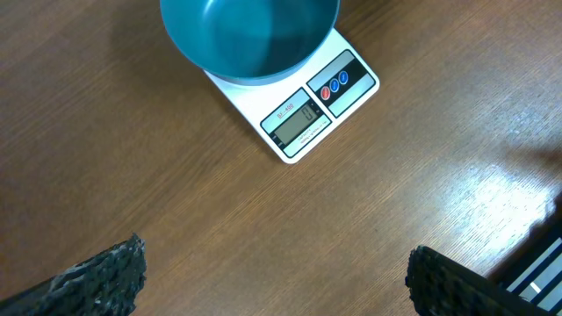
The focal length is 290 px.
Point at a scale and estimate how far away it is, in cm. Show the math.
Location: (295, 108)
Edges: (247, 120), (343, 37)
Apparent size = sqrt((343 - 247)^2 + (120 - 37)^2) = 127 px
Physical size ≈ 15.3 cm
Depth = focal length * physical size / apparent size = 290 * 15.3 / 127 = 34.9 cm
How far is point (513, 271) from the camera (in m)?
0.324
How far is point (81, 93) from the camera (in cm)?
36.1
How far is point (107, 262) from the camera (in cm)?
7.6
